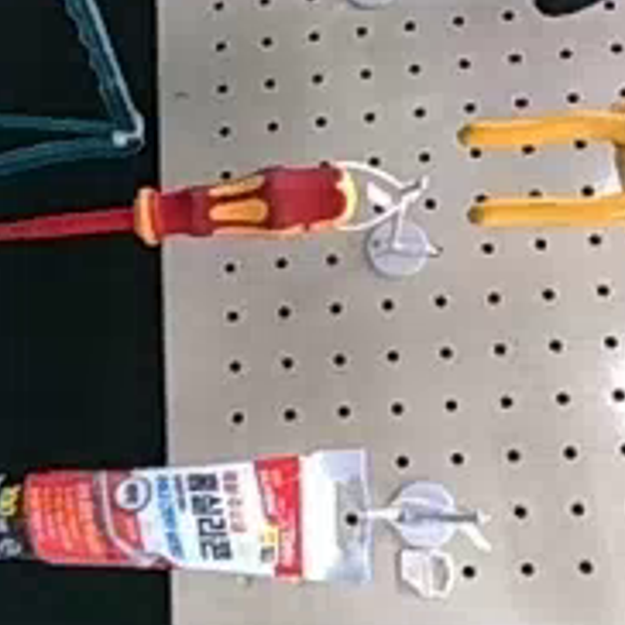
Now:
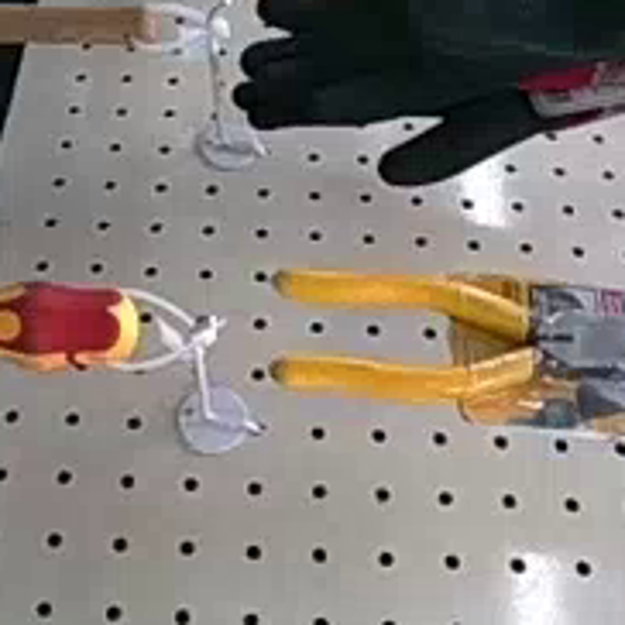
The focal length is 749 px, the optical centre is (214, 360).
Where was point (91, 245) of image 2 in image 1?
[263, 105]
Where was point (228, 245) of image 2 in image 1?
[385, 86]
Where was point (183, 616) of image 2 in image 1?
[398, 407]
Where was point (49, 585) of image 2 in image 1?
[290, 397]
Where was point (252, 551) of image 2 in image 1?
[445, 352]
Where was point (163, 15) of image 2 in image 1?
out of view
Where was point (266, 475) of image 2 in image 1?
[448, 289]
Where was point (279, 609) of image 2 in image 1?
[473, 394]
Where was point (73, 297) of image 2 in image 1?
[301, 176]
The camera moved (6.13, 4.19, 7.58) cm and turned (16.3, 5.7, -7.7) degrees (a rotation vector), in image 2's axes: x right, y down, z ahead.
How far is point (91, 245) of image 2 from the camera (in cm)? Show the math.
Same point in image 1: (263, 105)
Lens distortion: small
With the camera's turn undone = (263, 105) rotated by (-16.3, -5.7, 7.7) degrees = (206, 331)
Parallax in x = 206 − 91 = 115 px
Pixels from centre = 206 − 214 = -8 px
Depth = (focal length × move right − pixels from centre × move ahead) ÷ parallax = (749 × 6.13 − (-8) × 7.58) ÷ 115 = (4591.37 − (-60.64)) ÷ 115 = 4652.01 ÷ 115 = 40.5 cm
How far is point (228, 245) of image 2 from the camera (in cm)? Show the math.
Same point in image 1: (385, 86)
Lens distortion: small
With the camera's turn undone = (385, 86) rotated by (-16.3, -5.7, 7.7) degrees = (319, 331)
Parallax in x = 319 − 228 = 91 px
Pixels from centre = 319 − 214 = 105 px
Depth = (focal length × move right − pixels from centre × move ahead) ÷ parallax = (749 × 6.13 − 105 × 7.58) ÷ 91 = (4591.37 − 795.9) ÷ 91 = 3795.47 ÷ 91 = 41.7 cm
